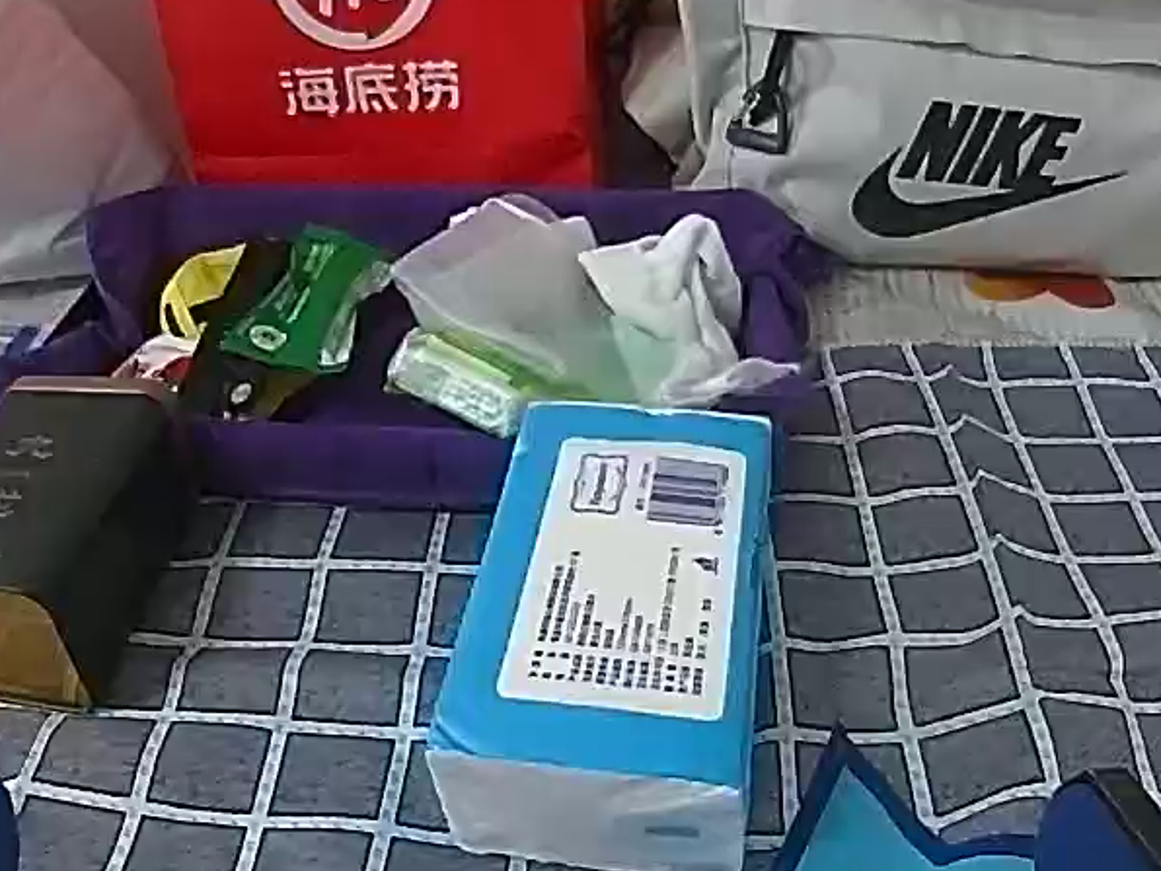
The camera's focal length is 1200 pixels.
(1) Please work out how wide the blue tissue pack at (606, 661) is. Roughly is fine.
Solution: ~0.09 m
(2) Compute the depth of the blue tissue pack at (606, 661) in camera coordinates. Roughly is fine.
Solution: ~0.34 m
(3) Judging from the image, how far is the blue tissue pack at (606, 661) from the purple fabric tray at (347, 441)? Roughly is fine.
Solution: ~0.17 m
